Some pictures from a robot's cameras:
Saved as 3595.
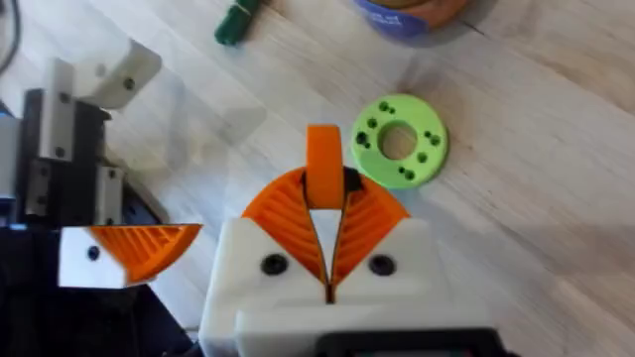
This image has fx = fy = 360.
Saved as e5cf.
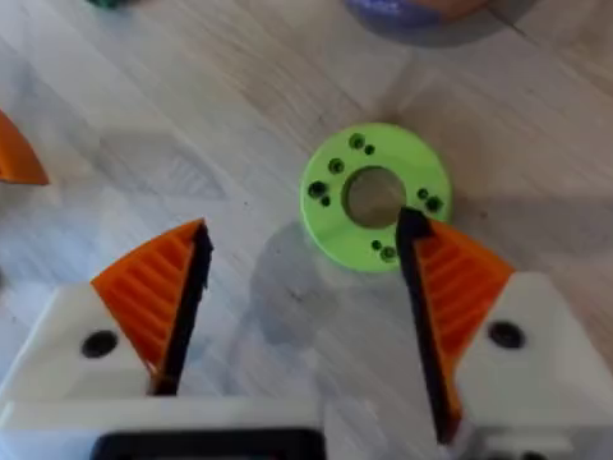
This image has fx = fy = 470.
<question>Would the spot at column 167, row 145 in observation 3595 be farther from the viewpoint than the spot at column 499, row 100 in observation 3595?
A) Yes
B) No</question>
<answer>A</answer>
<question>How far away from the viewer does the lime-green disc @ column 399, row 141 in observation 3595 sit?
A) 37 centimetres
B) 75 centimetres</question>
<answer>A</answer>
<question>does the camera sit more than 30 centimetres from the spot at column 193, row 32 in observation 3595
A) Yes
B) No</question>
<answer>A</answer>
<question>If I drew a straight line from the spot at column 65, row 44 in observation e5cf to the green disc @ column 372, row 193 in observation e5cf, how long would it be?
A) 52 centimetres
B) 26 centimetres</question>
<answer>B</answer>
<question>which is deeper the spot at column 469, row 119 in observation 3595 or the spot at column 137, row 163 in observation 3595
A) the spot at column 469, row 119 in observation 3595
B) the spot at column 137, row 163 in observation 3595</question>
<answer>B</answer>
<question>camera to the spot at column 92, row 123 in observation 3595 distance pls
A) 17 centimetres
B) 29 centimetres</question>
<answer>B</answer>
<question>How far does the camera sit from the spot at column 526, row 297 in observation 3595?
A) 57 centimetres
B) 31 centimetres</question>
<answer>B</answer>
